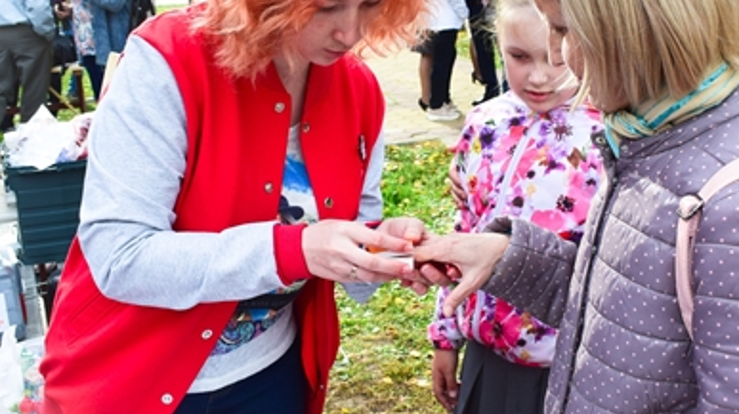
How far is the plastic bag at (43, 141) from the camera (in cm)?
337.3
